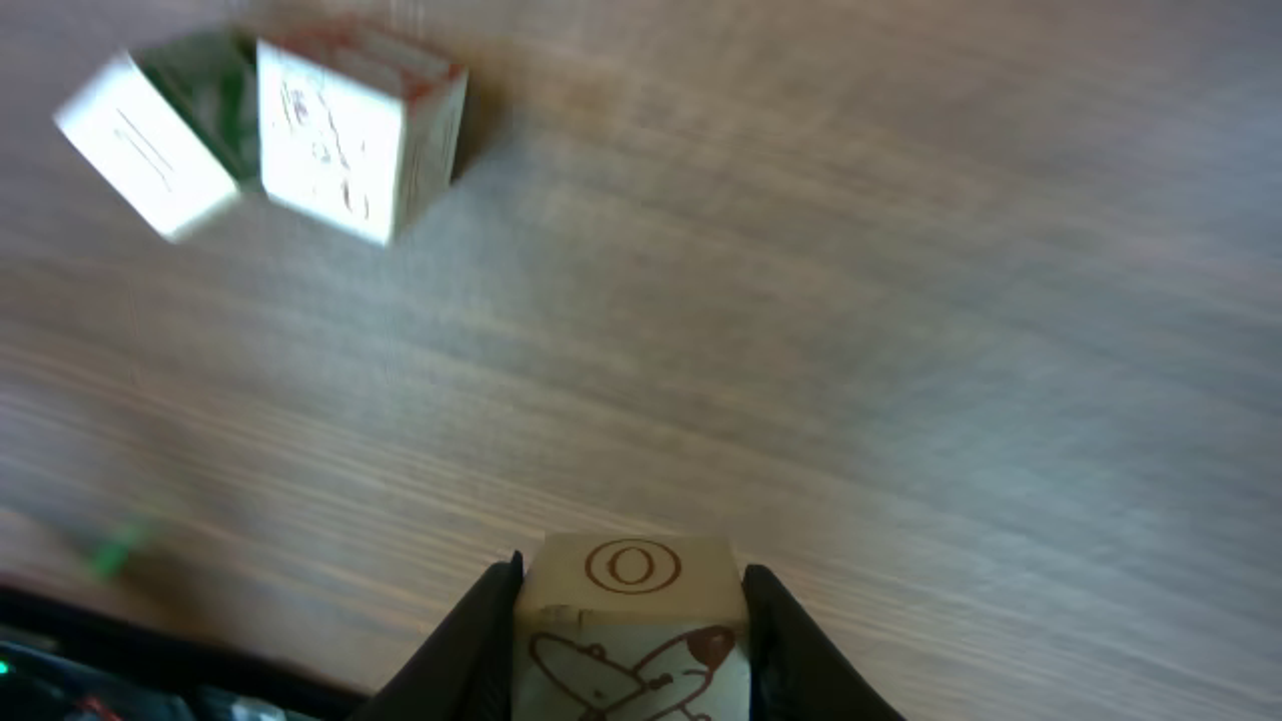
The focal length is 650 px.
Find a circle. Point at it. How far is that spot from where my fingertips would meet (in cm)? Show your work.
Where the fingertips would meet: at (633, 596), depth ≈ 9.5 cm
Circle: at (633, 563), depth ≈ 8.8 cm
Forward = object depth − fingertip depth = 8.8 − 9.5 = -0.7 cm
Right of the fingertips ≈ 0.0 cm
Down from the fingertips ≈ -0.7 cm
Straight-line distance = √(forward² + right² + down²) = √((-0.7)² + 0.0² + (-0.7)²) = 1.0 cm
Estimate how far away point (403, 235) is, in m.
0.171
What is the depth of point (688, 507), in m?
0.214
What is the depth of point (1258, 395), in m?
0.153
